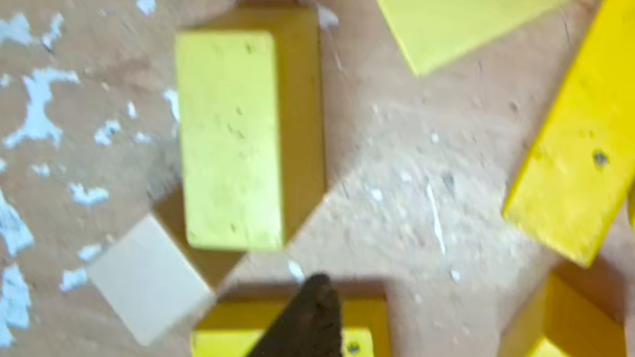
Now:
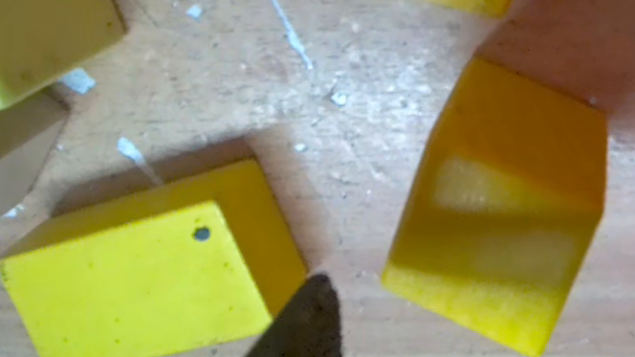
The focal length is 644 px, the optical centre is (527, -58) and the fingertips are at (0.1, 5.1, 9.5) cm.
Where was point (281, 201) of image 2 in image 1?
[394, 332]
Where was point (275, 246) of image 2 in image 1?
out of view
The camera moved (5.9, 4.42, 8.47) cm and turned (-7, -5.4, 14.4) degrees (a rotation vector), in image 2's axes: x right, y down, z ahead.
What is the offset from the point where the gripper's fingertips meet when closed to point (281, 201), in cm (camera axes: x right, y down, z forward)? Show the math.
In image 1: (394, 332)
Lens distortion: small
With the camera's turn undone = (394, 332) rotated by (7, 5.4, -14.4) degrees = (546, 241)
Disparity in x = 546 - 281 = 265 px
Pixels from centre = 546 - 527 = 19 px
Depth = (focal length × move right - pixels from centre × move ahead) / disparity = (644 × 5.9 - 19 × 8.47) / 265 = (3799.6 - 160.93) / 265 = 3638.67 / 265 = 13.7 cm
Right of the camera ≈ -5.2 cm
Down from the camera ≈ 5.1 cm
From the fingertips = (right, down, depth) - fingertips = (-5.2, 5.1, 13.7) - (0.1, 5.1, 9.5) = (-5.3, 0.0, 4.2) cm
Between the fingers? no
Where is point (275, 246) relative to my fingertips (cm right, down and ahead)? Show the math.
In image 1: out of view, so can't triangulate
Depth ≈ 14.0 cm
Right of the camera ≈ -5.5 cm
Down from the camera ≈ 6.2 cm
From the fingertips = (right, down, depth) - fingertips = (-5.5, 6.2, 14.0) - (0.1, 5.1, 9.5) = (-5.6, 1.1, 4.5) cm
Between the fingers? no
